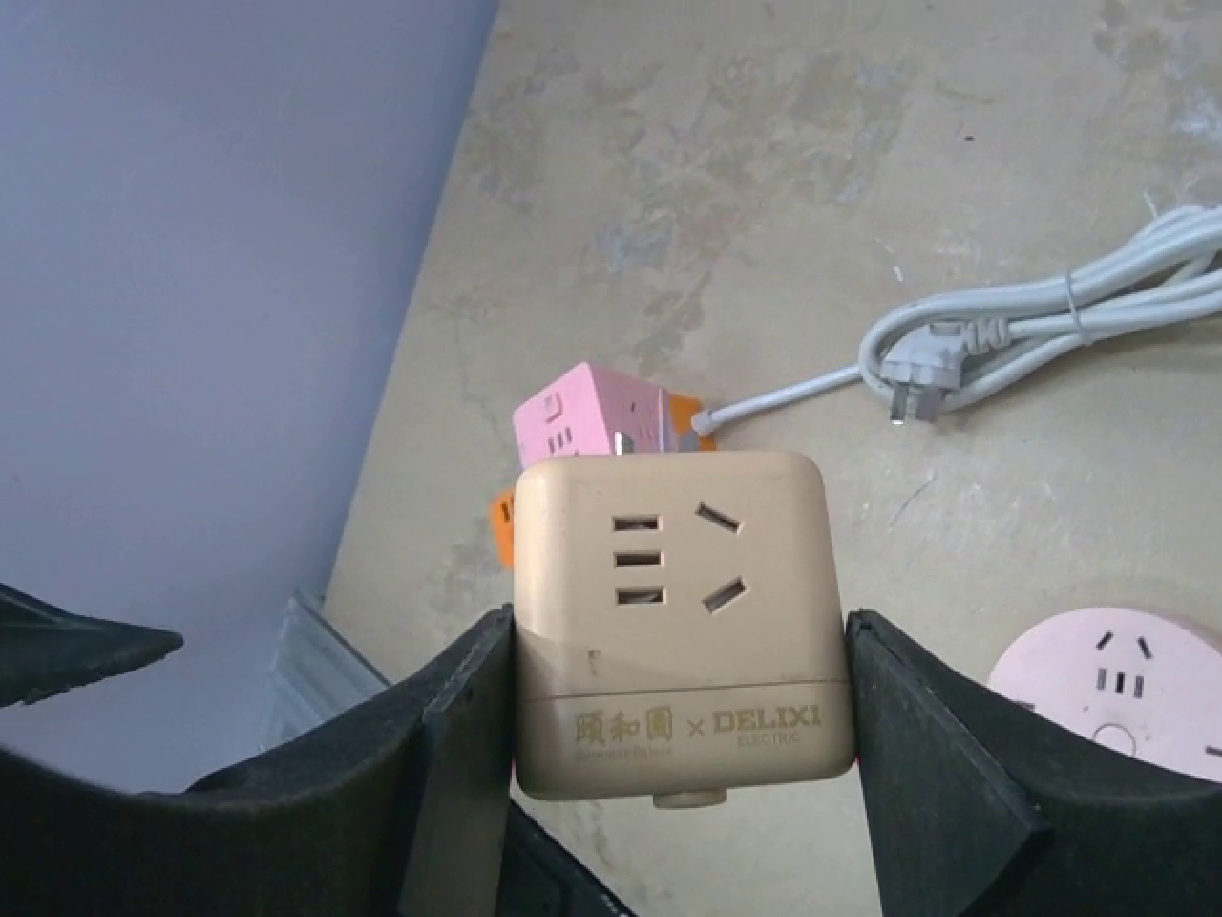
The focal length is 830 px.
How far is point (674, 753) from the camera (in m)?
0.125
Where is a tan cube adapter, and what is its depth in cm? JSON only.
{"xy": [682, 667], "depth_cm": 12.9}
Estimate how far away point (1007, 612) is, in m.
0.361
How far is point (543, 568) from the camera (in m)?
0.137
